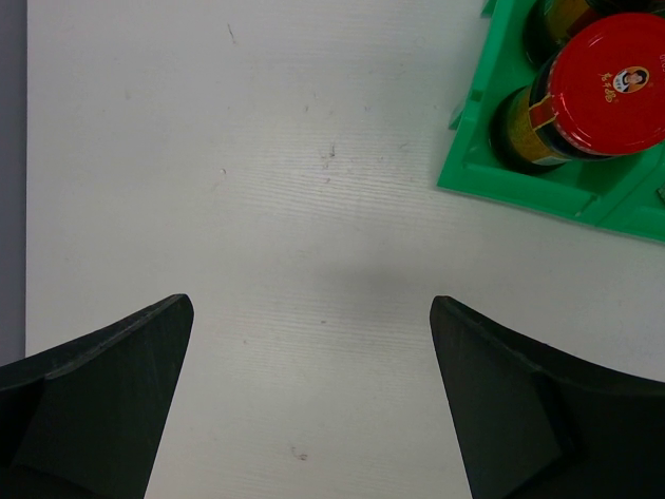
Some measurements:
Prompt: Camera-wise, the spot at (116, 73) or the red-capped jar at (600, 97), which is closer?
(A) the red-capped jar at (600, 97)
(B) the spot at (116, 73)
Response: A

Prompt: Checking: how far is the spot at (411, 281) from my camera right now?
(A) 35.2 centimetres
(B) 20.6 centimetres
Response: A

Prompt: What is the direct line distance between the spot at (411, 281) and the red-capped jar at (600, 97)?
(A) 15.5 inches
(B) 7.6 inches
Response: B

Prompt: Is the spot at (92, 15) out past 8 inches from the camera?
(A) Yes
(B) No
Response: A

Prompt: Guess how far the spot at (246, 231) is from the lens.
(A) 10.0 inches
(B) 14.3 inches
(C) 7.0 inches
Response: B

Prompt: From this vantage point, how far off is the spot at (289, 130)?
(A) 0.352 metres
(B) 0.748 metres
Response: A

